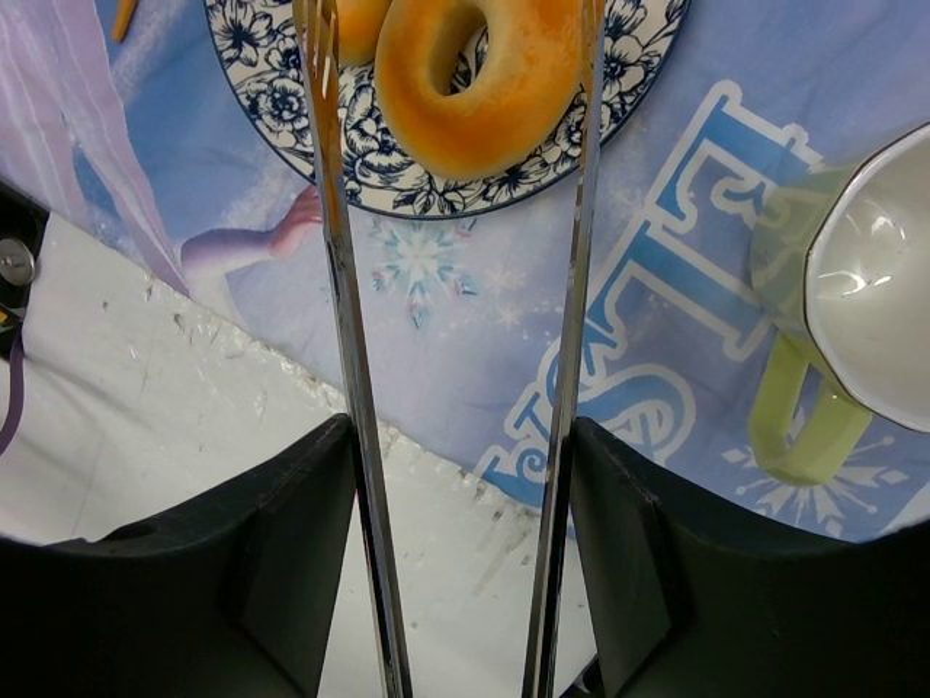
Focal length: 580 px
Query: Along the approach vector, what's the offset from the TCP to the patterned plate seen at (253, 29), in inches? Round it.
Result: 8 inches
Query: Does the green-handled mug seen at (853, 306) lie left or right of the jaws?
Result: Right
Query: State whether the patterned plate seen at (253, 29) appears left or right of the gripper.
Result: Left
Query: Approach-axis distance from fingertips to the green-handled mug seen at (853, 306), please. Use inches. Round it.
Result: 3 inches
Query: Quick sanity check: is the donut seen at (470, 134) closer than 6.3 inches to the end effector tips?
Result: Yes
